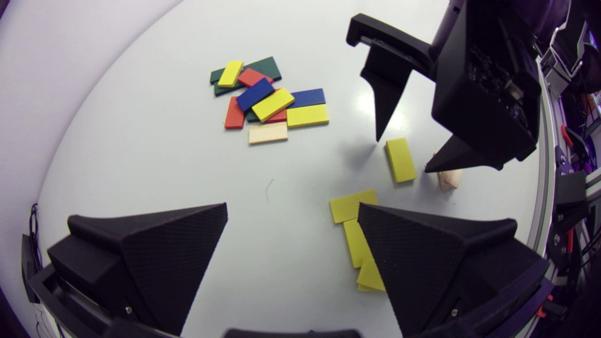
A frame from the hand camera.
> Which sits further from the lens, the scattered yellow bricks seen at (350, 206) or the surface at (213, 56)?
The surface at (213, 56)
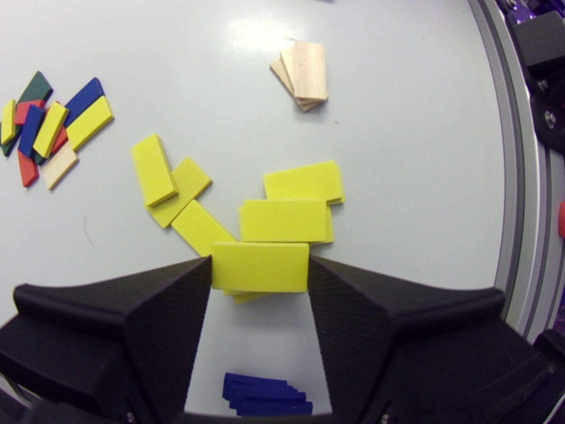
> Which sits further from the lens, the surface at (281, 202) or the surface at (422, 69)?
The surface at (422, 69)
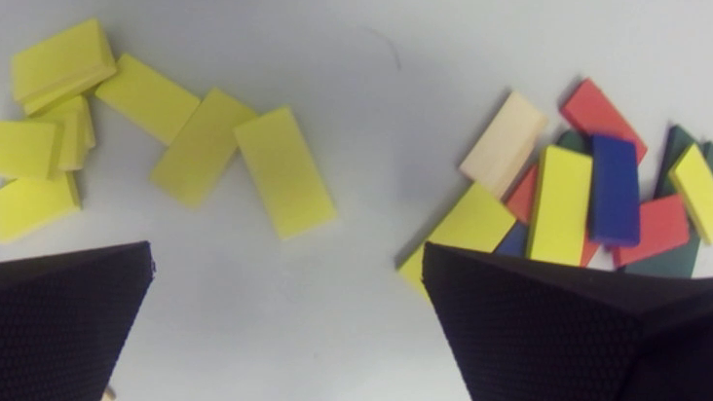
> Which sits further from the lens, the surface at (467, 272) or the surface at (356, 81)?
The surface at (356, 81)
